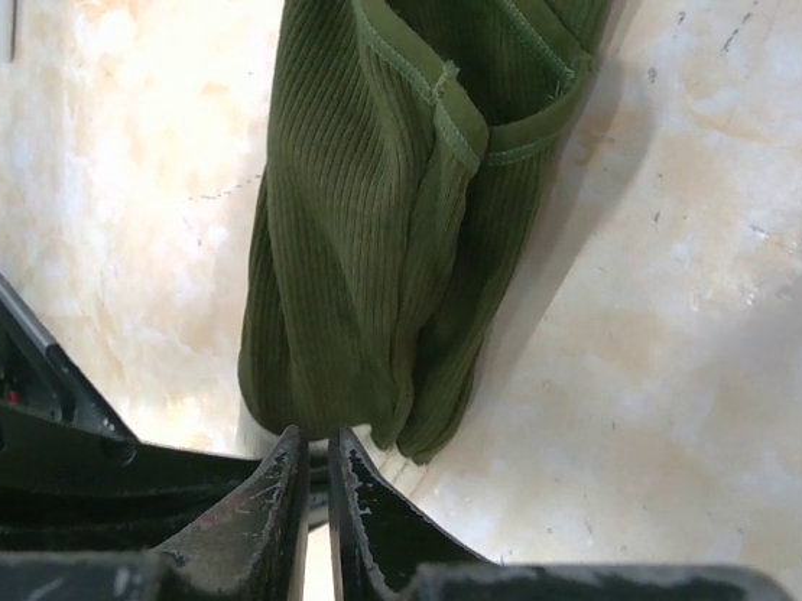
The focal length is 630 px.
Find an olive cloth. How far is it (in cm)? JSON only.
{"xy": [427, 90], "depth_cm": 13.1}
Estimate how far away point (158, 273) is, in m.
0.291
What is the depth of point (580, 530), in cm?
16.2
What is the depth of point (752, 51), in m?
0.123
